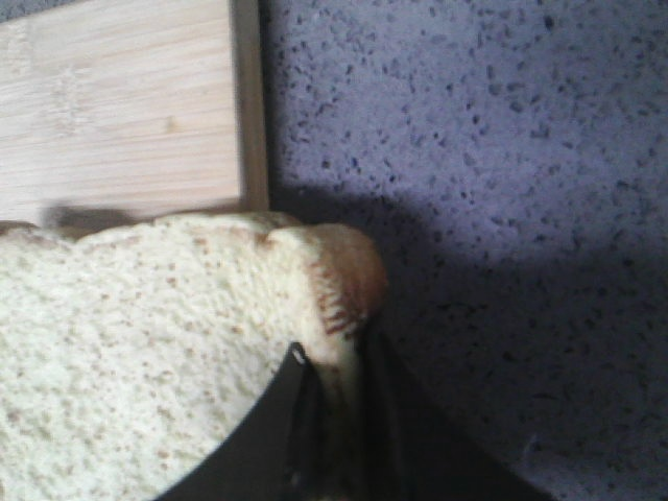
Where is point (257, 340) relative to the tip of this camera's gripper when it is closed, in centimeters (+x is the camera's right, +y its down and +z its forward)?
(-2.1, -0.7, 0.8)

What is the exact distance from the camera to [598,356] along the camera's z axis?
0.421 feet

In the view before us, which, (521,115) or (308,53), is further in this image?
(308,53)

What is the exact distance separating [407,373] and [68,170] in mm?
134

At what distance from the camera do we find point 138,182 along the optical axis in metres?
0.159

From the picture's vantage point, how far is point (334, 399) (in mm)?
99

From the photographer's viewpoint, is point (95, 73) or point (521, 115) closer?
point (521, 115)

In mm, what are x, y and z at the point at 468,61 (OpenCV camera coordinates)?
(37, -47, 137)

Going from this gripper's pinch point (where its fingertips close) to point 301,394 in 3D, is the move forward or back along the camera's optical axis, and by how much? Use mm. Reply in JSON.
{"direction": "back", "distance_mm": 28}

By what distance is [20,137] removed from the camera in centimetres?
17.8

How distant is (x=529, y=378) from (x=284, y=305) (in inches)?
2.70

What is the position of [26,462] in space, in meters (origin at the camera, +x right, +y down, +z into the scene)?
(-0.090, 0.066, 0.152)

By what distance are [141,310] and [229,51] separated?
0.075 m

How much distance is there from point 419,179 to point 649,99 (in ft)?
0.187

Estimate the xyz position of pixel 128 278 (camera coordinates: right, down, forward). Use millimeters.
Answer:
(-54, 11, 137)

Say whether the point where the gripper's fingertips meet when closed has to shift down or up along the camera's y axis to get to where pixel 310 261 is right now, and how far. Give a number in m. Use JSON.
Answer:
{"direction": "up", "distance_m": 0.027}

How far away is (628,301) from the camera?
126 mm

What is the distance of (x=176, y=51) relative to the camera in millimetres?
151

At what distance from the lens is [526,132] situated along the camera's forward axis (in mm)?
133

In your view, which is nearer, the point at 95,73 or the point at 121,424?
the point at 121,424

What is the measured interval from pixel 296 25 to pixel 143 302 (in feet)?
0.300

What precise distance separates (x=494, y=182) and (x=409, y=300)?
4.0 centimetres

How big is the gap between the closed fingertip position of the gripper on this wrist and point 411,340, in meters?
0.036

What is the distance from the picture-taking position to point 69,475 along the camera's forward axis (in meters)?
0.147

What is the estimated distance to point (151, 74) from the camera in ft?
0.508
